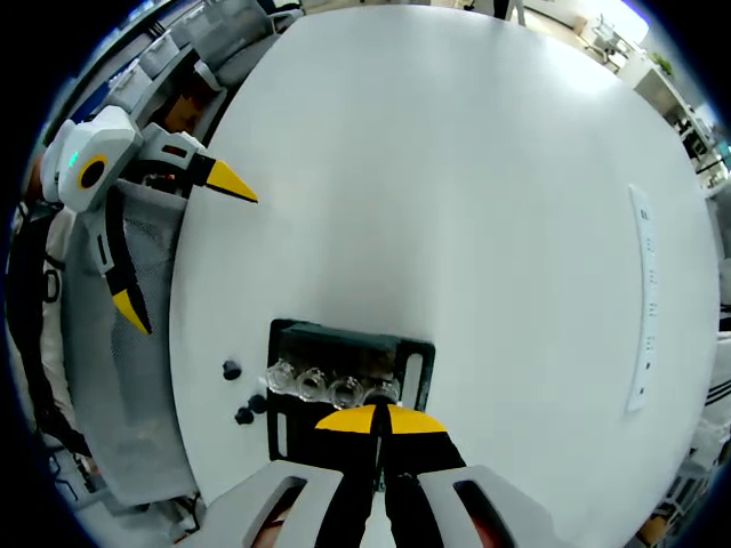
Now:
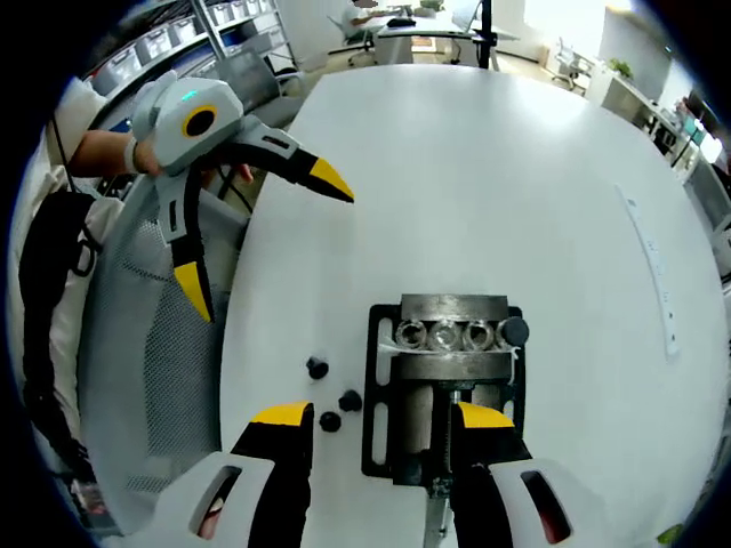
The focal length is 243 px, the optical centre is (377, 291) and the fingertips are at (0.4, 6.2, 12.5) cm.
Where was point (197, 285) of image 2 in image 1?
[130, 309]
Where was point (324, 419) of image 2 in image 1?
[240, 414]
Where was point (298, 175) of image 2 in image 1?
[200, 181]
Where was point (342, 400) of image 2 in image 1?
[250, 401]
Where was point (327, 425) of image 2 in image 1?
[242, 419]
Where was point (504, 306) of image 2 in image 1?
[388, 363]
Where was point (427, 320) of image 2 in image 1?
[298, 364]
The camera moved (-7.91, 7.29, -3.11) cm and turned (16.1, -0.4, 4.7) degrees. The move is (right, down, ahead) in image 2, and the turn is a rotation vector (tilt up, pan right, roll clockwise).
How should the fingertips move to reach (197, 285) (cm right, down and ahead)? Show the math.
Match in image 1: (130, 309)
Lens distortion: too large to triangulate
Depth by eye ≈ 15.0 cm
Right of the camera ≈ -13.9 cm
Down from the camera ≈ -0.4 cm
From the fingertips = (right, down, depth) - fingertips = (-13.9, -0.4, 15.0) - (0.4, 6.2, 12.5) = (-14.3, -6.6, 2.5) cm
Would closing now pinch that exact spot? no
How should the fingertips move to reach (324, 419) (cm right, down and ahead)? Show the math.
Match in image 1: (240, 414)
Lens distortion: too large to triangulate
Depth by eye ≈ 17.9 cm
Right of the camera ≈ -4.4 cm
Down from the camera ≈ 10.7 cm
From the fingertips = (right, down, depth) - fingertips = (-4.4, 10.7, 17.9) - (0.4, 6.2, 12.5) = (-4.8, 4.5, 5.4) cm
Would closing now pinch that exact spot? no
